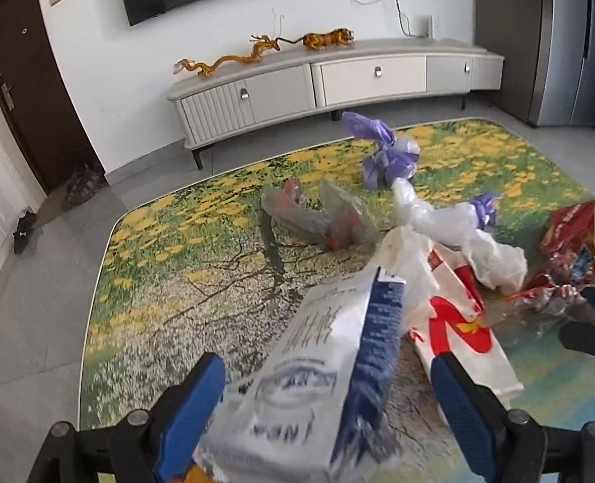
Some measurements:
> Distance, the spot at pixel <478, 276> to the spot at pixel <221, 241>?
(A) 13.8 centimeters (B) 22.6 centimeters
B
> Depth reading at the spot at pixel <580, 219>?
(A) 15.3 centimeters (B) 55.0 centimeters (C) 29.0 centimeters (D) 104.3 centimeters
A
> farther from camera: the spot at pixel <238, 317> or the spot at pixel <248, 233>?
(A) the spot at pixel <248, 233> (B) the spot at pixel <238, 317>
A
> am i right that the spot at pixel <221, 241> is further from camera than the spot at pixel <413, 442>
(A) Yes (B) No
A
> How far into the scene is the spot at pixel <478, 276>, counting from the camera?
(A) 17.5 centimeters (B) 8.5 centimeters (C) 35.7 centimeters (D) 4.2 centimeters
A
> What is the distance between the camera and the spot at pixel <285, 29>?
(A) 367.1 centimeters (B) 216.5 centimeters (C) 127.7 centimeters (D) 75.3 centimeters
C
